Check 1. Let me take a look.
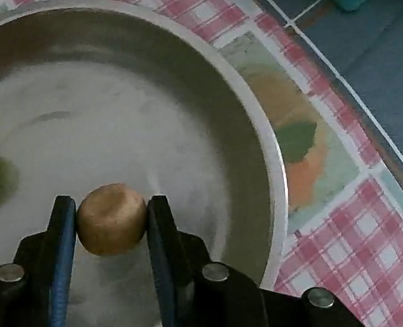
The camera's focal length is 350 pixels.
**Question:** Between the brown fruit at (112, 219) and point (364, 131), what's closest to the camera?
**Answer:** the brown fruit at (112, 219)

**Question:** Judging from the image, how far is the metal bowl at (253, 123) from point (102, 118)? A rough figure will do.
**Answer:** approximately 0.09 metres

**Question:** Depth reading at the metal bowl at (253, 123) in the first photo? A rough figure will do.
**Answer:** approximately 0.17 metres

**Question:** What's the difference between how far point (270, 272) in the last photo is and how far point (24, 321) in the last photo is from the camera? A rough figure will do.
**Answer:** approximately 0.09 metres

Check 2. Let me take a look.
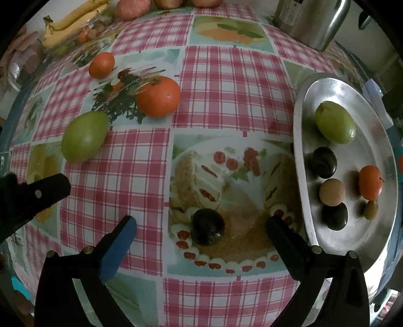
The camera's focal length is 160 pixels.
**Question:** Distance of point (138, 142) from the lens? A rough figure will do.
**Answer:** approximately 0.12 metres

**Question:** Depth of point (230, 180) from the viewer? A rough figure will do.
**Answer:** approximately 0.12 metres

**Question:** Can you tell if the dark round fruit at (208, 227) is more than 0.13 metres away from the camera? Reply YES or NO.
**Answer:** NO

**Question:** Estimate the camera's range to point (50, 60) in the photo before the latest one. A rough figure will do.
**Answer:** approximately 0.19 metres

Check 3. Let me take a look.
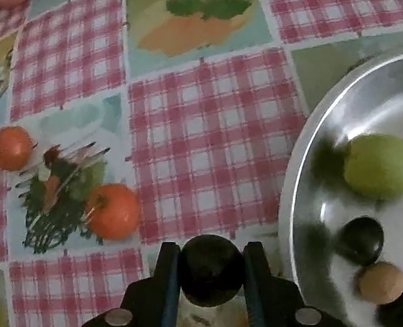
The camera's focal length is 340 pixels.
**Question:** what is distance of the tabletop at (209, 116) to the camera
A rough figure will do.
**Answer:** approximately 0.23 metres

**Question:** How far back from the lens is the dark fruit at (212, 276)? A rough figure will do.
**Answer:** approximately 0.11 metres

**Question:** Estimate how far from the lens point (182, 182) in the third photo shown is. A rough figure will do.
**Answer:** approximately 0.23 metres

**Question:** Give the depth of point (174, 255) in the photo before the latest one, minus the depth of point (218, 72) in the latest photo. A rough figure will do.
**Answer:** -0.14 metres

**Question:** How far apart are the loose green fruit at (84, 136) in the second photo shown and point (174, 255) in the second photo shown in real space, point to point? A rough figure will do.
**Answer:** approximately 0.12 metres

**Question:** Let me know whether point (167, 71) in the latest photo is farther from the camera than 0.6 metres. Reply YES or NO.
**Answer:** NO

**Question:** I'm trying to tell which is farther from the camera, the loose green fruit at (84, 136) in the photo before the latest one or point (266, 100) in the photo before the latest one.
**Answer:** point (266, 100) in the photo before the latest one

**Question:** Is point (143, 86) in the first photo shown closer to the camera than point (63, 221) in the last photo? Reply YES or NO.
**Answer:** YES

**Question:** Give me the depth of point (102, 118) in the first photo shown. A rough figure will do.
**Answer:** approximately 0.20 metres

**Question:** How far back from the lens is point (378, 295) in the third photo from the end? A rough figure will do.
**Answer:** approximately 0.19 metres

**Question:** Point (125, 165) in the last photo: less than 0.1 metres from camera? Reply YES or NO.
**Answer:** NO

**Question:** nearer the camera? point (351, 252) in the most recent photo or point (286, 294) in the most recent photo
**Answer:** point (286, 294) in the most recent photo

